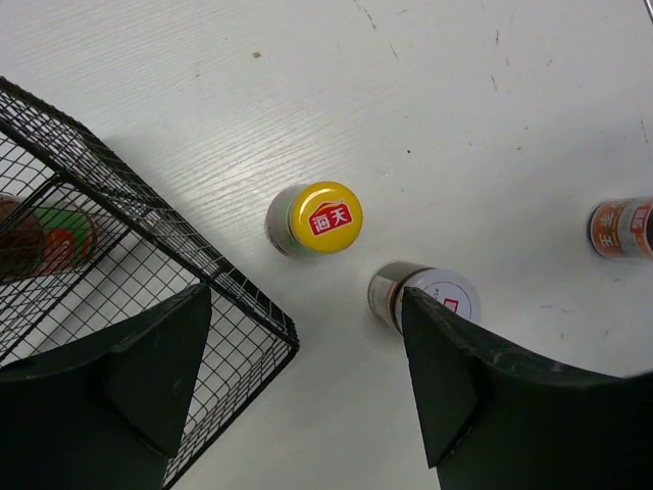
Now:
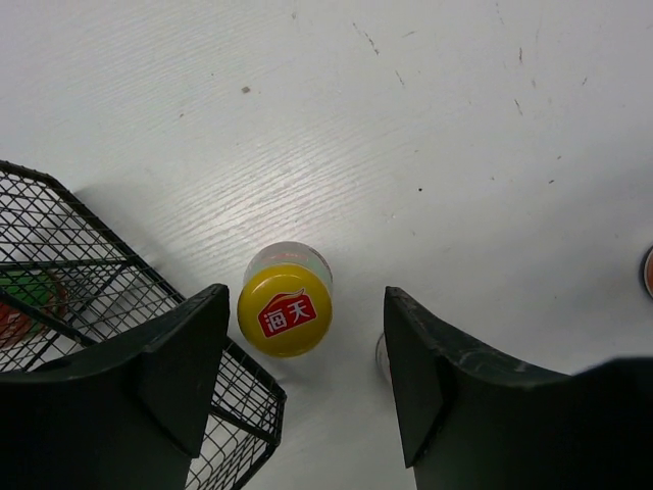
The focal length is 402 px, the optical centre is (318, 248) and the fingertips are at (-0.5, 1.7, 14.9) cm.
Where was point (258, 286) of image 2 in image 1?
[306, 199]
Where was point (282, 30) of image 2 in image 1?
[290, 1]
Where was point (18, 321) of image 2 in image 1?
[68, 248]
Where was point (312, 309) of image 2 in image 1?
[349, 215]
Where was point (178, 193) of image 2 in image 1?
[193, 147]
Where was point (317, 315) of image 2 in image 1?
[353, 220]
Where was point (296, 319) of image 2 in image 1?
[337, 222]
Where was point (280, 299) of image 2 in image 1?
[325, 206]
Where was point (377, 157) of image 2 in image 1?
[371, 121]
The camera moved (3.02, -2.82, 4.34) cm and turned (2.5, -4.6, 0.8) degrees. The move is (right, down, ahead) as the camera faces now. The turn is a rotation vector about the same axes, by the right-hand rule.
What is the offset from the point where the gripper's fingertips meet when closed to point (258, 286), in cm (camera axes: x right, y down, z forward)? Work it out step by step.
Same point in image 1: (306, 199)
Lens distortion: small
With the camera's turn undone = (306, 199) rotated by (-2.5, 4.6, -0.8) degrees = (338, 217)
Parallax in x = 338 − 258 = 80 px
Pixels from centre = 338 − 318 = 20 px
Depth = (focal length × move right − pixels from centre × move ahead) / parallax = (402 × 3.02 − 20 × 4.34) / 80 = (1214.04 − 86.8) / 80 = 1127.24 / 80 = 14.1 cm
Right of the camera = (x − centre x) × depth / focal length = (258 − 318) × 14.1 / 402 = -2.1 cm
Down from the camera = (y − centre y) × depth / focal length = (286 − 248) × 14.1 / 402 = 1.3 cm
Offset = (right, down, depth) − fingertips = (-2.1, 1.3, 14.1) − (-0.5, 1.7, 14.9) = (-1.6, -0.4, -0.8) cm
Between the fingers? yes
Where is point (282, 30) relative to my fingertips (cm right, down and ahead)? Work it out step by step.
Same point in image 1: (290, 1)
Lens distortion: small
With the camera's turn undone = (290, 1) rotated by (-2.5, 4.6, -0.8) degrees = (319, 25)
Parallax in x = 319 − 282 = 37 px
Pixels from centre = 319 − 318 = 1 px
Depth = (focal length × move right − pixels from centre × move ahead) / parallax = (402 × 3.02 − 1 × 4.34) / 37 = (1214.04 − 4.34) / 37 = 1209.7 / 37 = 32.7 cm
Right of the camera ≈ -3.0 cm
Down from the camera ≈ -18.0 cm
Offset = (right, down, depth) − fingertips = (-3.0, -18.0, 32.7) − (-0.5, 1.7, 14.9) = (-2.5, -19.7, 17.8) cm
Between the fingers? no
